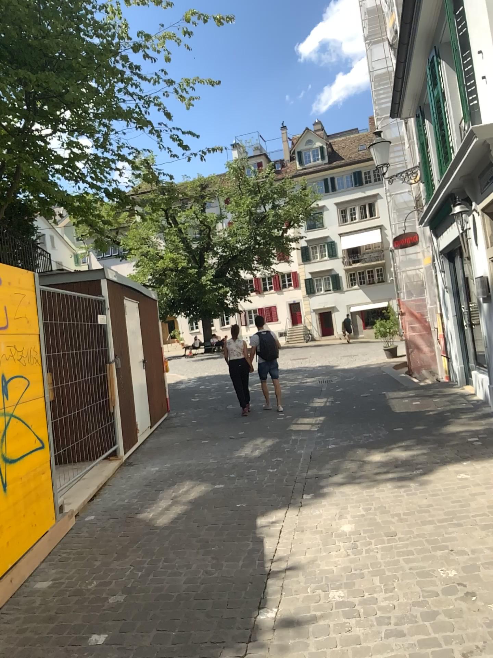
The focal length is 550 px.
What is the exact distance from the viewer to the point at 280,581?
10.5ft

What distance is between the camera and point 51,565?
3855 mm

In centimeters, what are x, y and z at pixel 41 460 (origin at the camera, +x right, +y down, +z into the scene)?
(-154, 99, 412)

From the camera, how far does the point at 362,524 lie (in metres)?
3.80

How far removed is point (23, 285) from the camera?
405 cm

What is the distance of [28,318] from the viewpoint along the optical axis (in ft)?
13.3

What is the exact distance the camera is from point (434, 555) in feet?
10.4

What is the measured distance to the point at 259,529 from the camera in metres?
4.05

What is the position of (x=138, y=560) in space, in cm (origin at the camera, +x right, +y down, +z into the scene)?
(-75, 160, 378)

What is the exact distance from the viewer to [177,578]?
344cm

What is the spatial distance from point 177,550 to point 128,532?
0.64 m

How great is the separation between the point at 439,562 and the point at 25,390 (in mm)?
2904

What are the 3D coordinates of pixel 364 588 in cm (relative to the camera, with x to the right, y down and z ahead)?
(62, 139, 293)

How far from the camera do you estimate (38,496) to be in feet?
13.3
